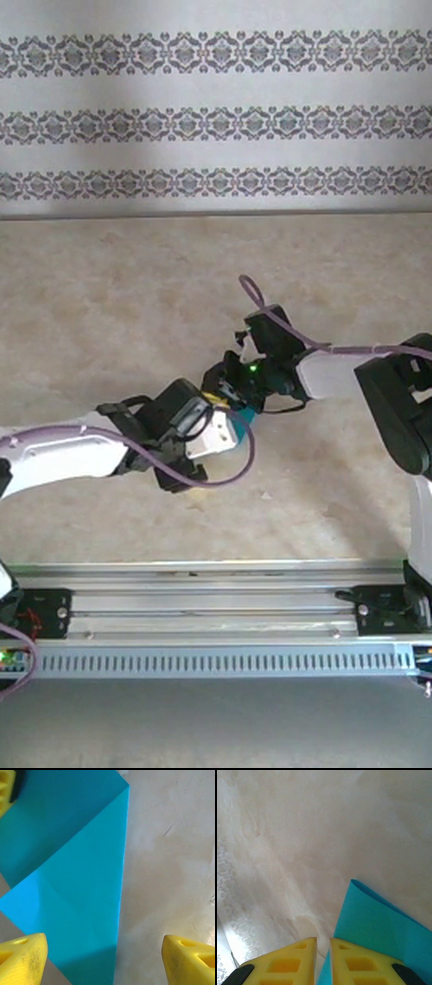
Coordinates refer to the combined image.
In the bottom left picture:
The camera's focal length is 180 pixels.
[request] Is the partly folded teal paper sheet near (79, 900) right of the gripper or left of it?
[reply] The answer is left.
